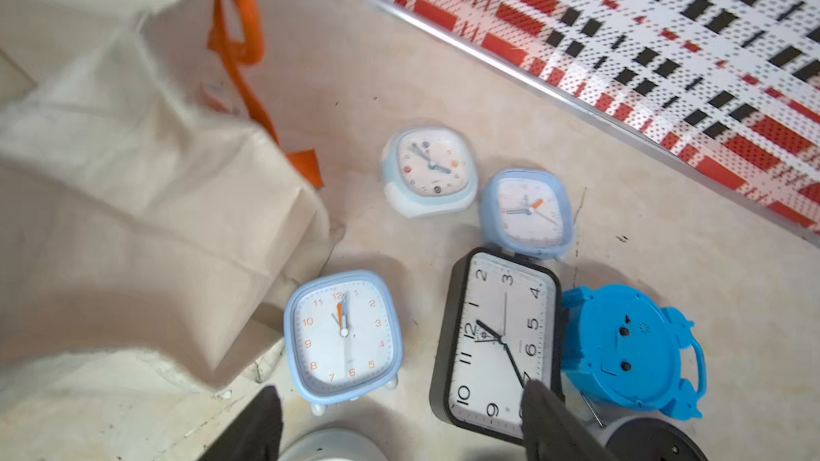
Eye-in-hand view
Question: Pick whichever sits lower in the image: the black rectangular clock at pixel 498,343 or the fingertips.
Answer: the fingertips

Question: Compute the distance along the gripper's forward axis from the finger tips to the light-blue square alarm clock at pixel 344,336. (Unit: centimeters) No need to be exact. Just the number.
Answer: 15

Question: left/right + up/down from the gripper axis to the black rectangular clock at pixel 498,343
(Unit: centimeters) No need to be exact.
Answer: right 9, down 15

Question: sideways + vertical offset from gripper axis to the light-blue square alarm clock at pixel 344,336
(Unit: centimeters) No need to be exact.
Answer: left 4, down 12

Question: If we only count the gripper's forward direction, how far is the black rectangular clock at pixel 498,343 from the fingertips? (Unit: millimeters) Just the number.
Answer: 166

